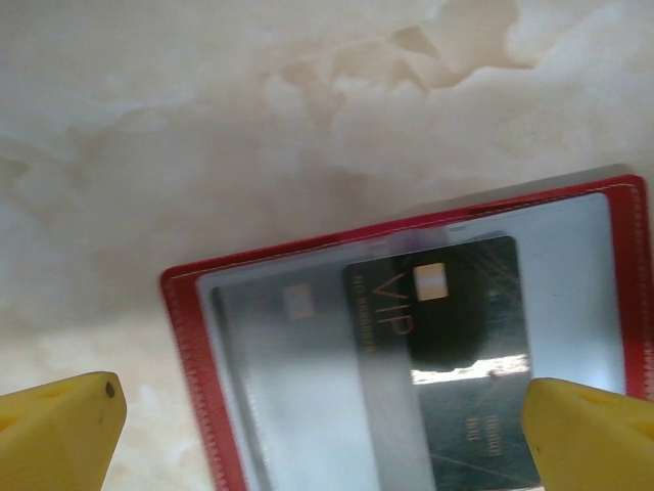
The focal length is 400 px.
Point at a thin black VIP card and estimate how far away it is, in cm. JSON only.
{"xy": [439, 317], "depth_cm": 13.4}
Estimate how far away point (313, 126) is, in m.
0.127
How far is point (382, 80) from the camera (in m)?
0.126
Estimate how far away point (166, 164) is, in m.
0.128
